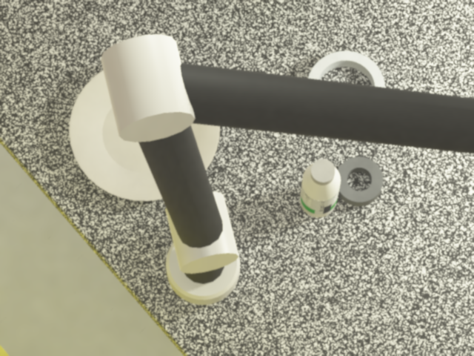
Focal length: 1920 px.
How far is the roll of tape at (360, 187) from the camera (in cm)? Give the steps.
True span ≈ 6.4 cm
Opposite edges: (360, 156), (361, 205)
Apparent span = √((361 − 360)² + (205 − 156)²) = 49 px
Distance = focal length × true span / apparent span = 1920 × 6.4 / 49 = 250.8 cm
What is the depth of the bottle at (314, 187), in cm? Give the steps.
True span ≈ 4.7 cm
Opposite edges: (301, 185), (339, 191)
Apparent span = √((339 − 301)² + (191 − 185)²) = 38 px
Distance = focal length × true span / apparent span = 1920 × 4.7 / 38 = 237.5 cm
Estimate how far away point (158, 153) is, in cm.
188.6
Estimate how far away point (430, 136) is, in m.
1.876
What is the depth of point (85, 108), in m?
2.511
